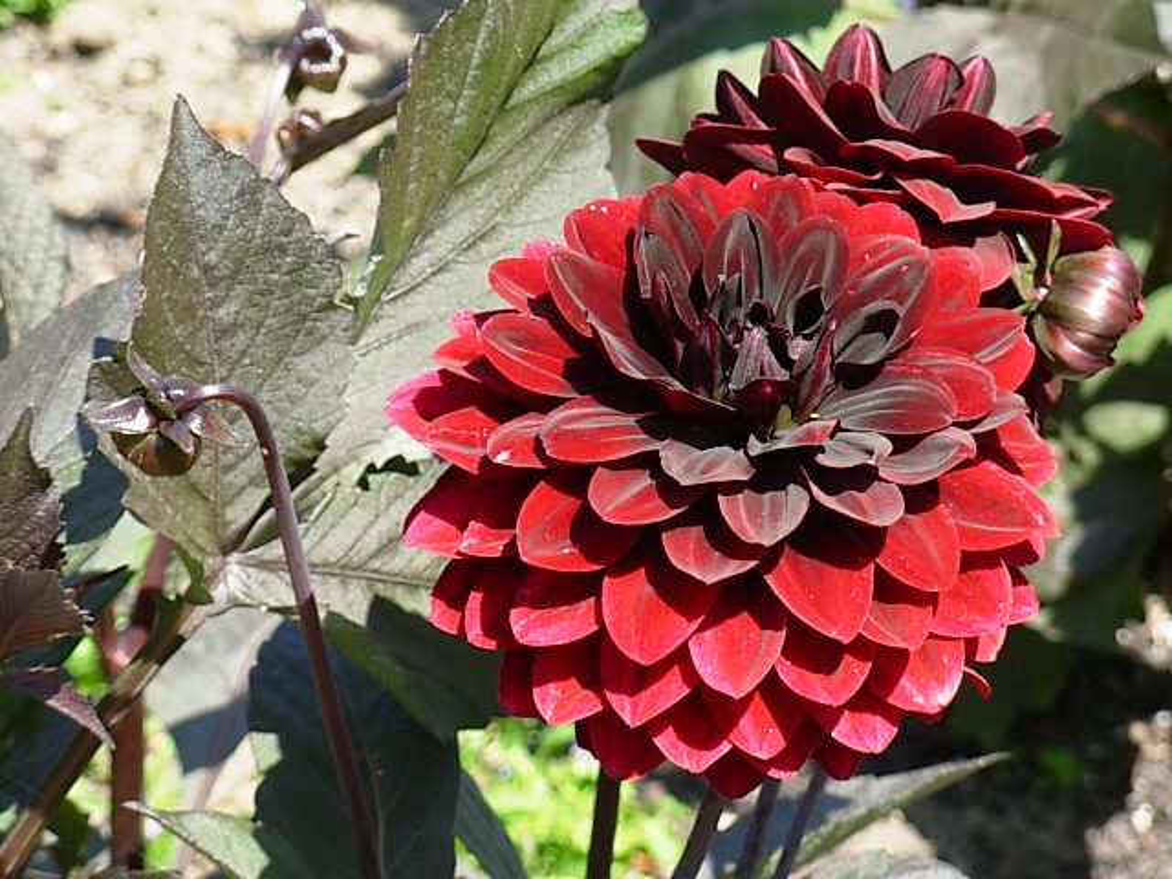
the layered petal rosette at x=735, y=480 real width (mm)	108
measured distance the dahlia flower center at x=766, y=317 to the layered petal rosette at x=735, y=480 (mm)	43
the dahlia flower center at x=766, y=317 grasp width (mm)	45
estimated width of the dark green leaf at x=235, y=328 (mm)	41
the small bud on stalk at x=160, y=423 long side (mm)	25
